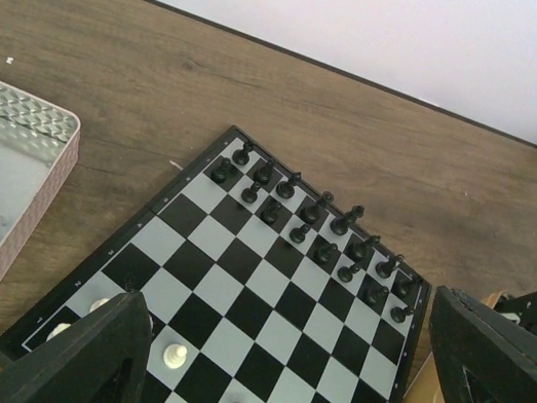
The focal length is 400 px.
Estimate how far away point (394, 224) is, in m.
0.490
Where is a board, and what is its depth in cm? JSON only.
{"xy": [280, 336], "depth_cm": 33.1}
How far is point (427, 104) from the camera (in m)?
0.732
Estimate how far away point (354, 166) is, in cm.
51.6
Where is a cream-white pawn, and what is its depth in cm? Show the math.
Pixel: (176, 352)
Edges: (171, 368), (177, 344)
Apparent span = √((177 − 171)² + (368 − 344)²) = 25 px
Physical span ≈ 1.7 cm
Distance from the camera = focal length × physical span ÷ apparent span = 400 × 1.7 ÷ 25 = 27.2 cm
